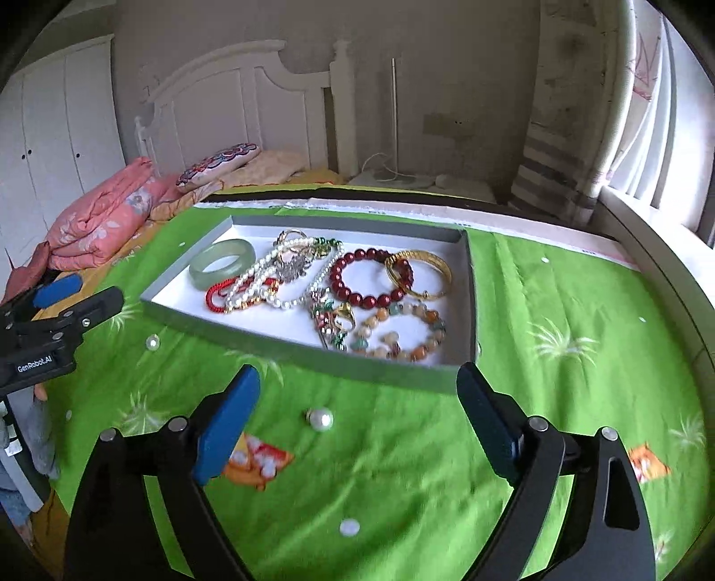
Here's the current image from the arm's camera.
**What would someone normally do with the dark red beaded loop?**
It is normally worn around the wrist as jewellery.

**Which lies at a shorter distance from the camera: the spot at (x=135, y=255) or the green cloth @ (x=558, y=402)?**
the green cloth @ (x=558, y=402)

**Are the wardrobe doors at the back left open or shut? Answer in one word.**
Shut

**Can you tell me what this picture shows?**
A shallow grey-edged tray of bracelets and bangles sits on a bright green cloth in a bedroom, with black and blue gripper fingers in the foreground.

**How far back from the lens is the tray @ (x=469, y=286)? Answer in mm.**
approximately 206 millimeters

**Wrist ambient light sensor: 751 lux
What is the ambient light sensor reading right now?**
751 lux

